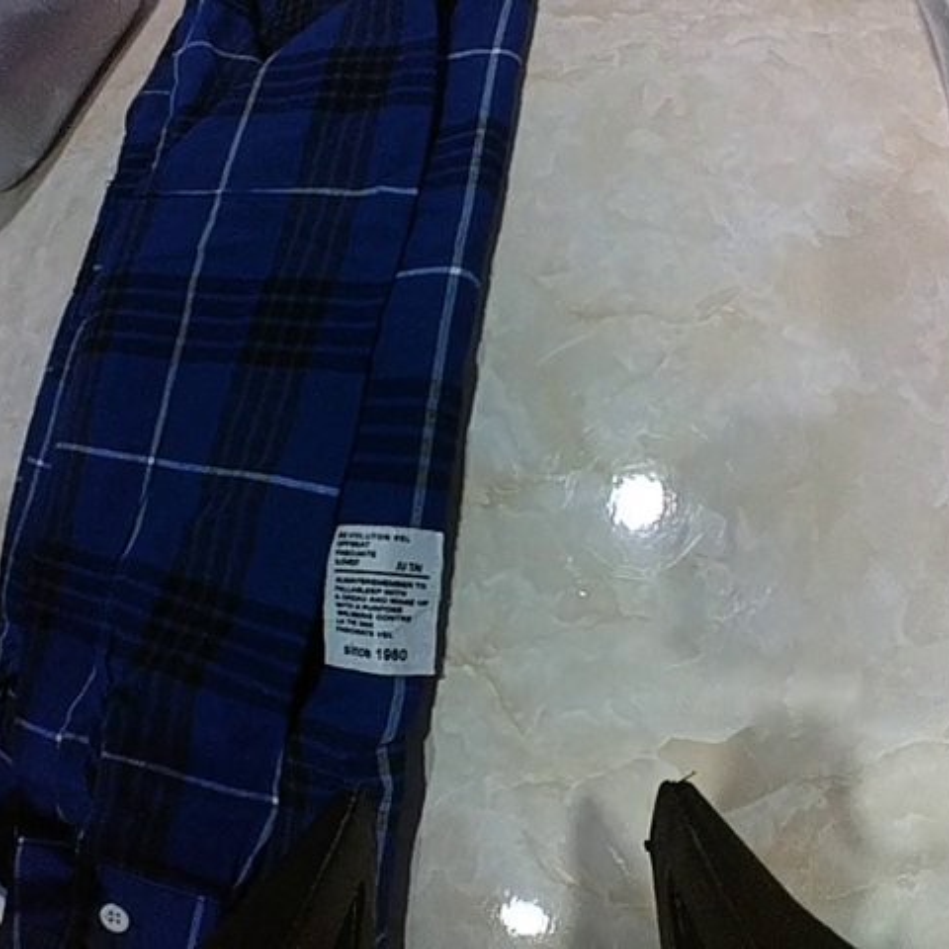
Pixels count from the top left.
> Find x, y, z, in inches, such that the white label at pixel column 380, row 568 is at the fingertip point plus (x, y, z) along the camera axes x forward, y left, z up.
(5.0, 1.7, 0.8)
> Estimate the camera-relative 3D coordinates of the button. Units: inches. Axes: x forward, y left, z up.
(7.6, 6.1, -6.9)
